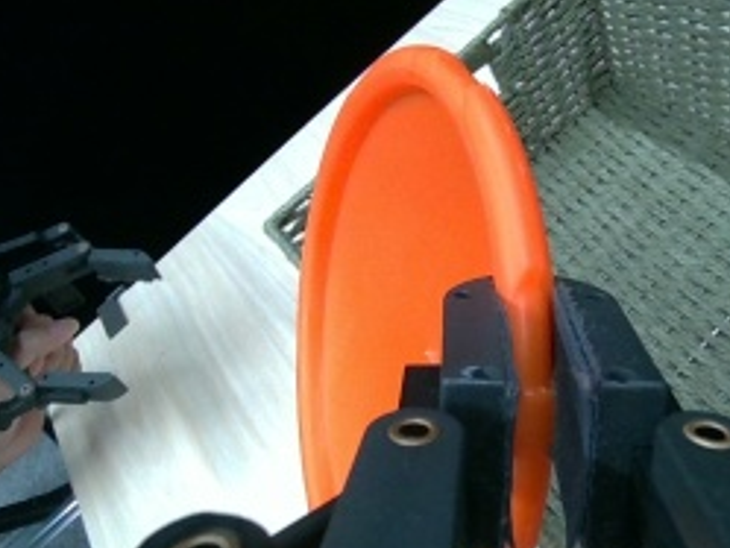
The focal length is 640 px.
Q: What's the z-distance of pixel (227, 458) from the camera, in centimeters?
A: 46.1cm
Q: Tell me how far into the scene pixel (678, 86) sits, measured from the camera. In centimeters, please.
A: 38.7cm
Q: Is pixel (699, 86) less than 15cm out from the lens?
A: No
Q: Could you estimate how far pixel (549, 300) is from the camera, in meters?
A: 0.092m
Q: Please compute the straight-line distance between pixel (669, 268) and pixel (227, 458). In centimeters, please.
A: 32.2cm
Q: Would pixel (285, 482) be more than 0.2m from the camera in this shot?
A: Yes
